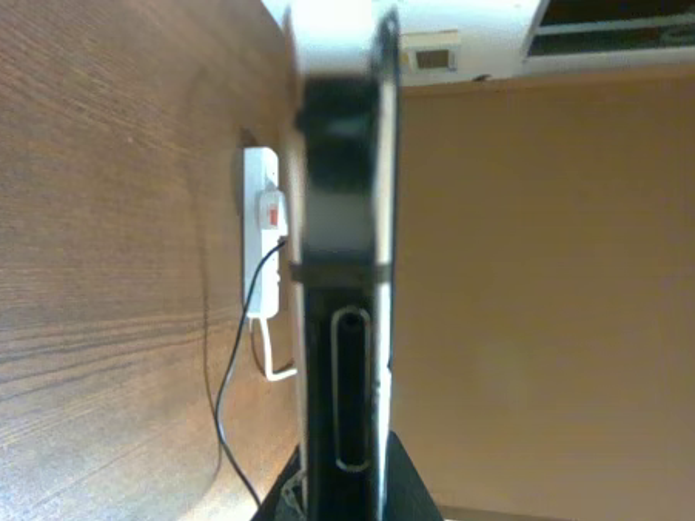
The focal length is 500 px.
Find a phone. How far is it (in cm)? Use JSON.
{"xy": [339, 154], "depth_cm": 5.0}
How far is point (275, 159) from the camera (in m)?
0.630
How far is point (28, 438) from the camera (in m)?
0.288
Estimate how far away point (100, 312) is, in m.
0.349
